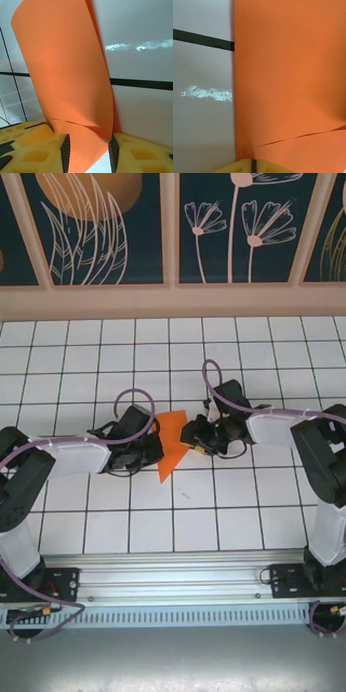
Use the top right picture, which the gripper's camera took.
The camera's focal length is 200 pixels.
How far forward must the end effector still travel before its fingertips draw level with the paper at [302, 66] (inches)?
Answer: 1.2 inches
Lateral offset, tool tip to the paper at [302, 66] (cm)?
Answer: 2.5 centimeters right
